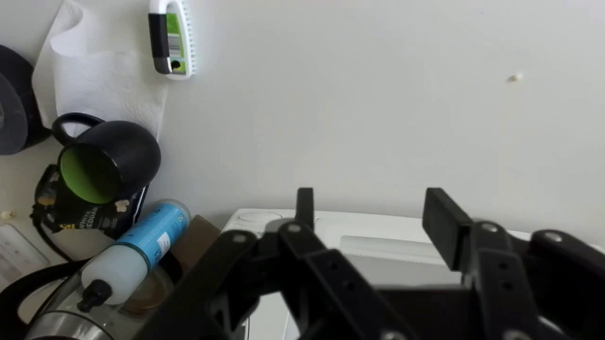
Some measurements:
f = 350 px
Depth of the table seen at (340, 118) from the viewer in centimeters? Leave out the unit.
46.8
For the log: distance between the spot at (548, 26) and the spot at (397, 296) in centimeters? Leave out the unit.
43.1
